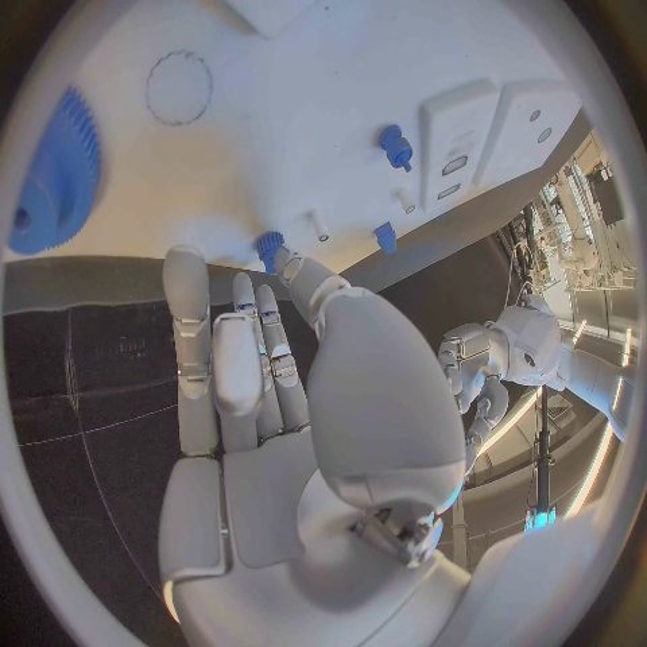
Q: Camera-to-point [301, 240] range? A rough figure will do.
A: 157 millimeters.
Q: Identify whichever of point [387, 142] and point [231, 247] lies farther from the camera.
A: Point [231, 247].
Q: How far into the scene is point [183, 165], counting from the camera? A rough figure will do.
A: 54 millimeters.
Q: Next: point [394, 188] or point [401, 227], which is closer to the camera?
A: Point [394, 188].
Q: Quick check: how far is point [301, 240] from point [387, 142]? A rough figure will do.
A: 98 millimeters.
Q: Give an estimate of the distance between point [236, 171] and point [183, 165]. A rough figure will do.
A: 26 millimeters.
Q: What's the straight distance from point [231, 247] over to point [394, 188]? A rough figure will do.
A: 136 millimeters.
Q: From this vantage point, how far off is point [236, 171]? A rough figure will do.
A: 72 millimeters.
